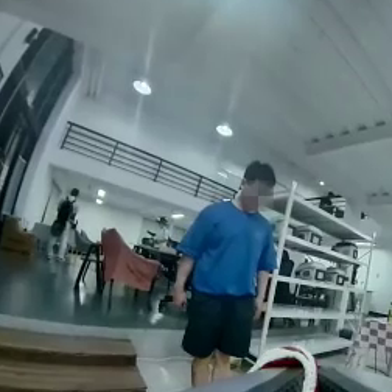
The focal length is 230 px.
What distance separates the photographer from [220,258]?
1.331m

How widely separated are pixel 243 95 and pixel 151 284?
8.348 feet

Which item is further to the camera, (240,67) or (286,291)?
(286,291)

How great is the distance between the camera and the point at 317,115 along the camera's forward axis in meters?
2.525

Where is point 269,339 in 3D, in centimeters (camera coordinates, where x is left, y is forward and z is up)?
(-74.2, 234.2, -167.4)

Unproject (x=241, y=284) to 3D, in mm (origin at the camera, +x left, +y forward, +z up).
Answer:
(-236, 1284, -497)

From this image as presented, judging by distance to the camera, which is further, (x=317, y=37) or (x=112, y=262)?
(x=112, y=262)

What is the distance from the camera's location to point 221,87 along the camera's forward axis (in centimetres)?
277.6

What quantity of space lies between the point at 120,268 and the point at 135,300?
0.684 meters

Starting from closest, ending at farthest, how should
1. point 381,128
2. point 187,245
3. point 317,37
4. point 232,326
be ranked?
point 232,326 → point 187,245 → point 317,37 → point 381,128

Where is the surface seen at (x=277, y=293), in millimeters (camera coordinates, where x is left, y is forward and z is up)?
(-1026, 2873, -1306)

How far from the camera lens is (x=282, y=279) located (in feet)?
6.824

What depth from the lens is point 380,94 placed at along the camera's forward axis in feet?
5.841

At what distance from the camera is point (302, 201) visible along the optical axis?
2.315 meters

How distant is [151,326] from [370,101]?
315.3 centimetres

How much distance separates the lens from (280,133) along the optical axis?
3077 mm

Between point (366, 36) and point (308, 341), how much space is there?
3390mm

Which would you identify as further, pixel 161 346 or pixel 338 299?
pixel 338 299

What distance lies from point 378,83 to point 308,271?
2183 millimetres

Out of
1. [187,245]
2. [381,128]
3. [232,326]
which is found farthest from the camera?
[381,128]

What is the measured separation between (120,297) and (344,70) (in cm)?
367.2

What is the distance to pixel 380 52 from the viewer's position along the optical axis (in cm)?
143.5

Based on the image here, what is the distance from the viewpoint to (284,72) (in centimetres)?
218.2
